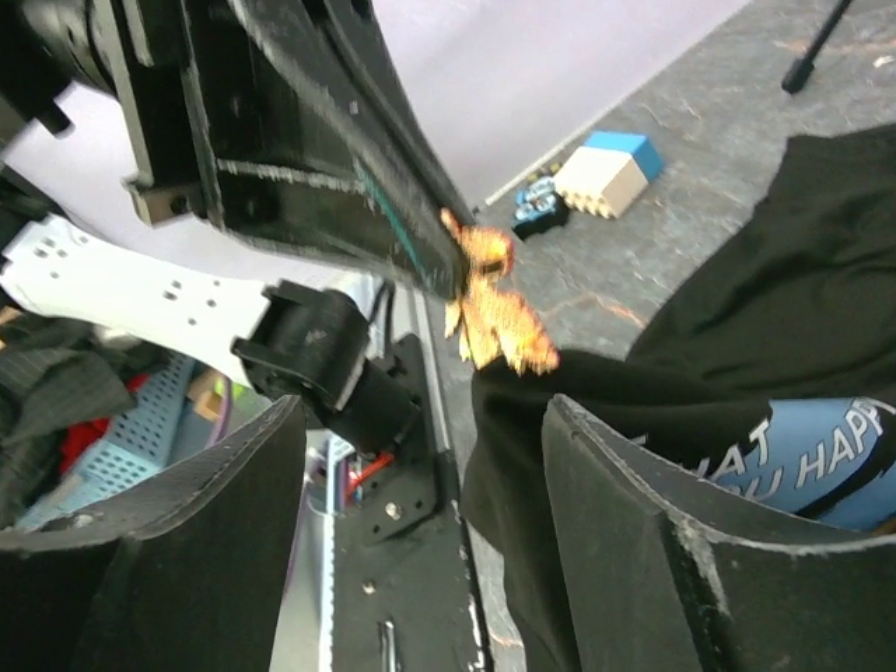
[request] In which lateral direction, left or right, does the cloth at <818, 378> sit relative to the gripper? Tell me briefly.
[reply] The side of the gripper that the cloth at <818, 378> is on is the right.
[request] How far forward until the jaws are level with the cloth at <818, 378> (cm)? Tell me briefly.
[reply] The along-axis distance from the fingertips to the cloth at <818, 378> works out to 9.3 centimeters.
